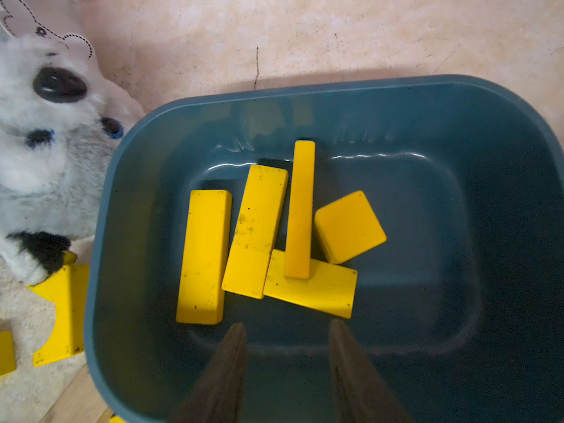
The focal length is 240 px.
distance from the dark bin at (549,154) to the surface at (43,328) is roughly 355 millimeters
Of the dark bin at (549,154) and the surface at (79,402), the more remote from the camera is the surface at (79,402).
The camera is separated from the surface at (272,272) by 165 millimeters.
